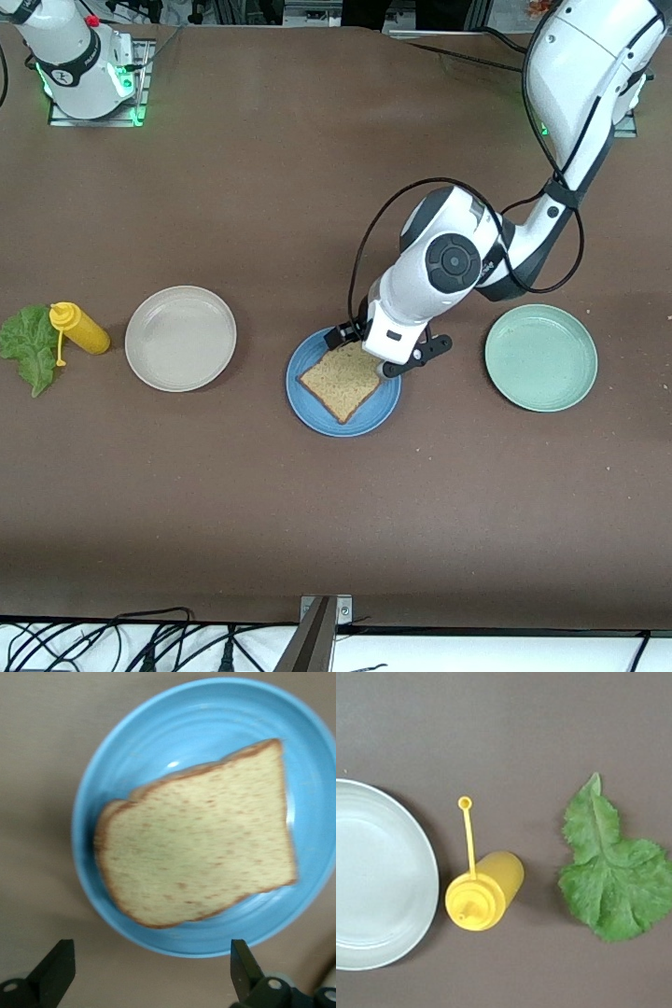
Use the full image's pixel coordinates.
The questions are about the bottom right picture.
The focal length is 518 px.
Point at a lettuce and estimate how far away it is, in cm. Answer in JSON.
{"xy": [613, 871], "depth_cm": 52.8}
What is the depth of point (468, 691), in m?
0.503
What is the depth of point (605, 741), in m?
0.512
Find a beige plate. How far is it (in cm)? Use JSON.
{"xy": [343, 873], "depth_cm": 54.4}
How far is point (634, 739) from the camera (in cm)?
51.0
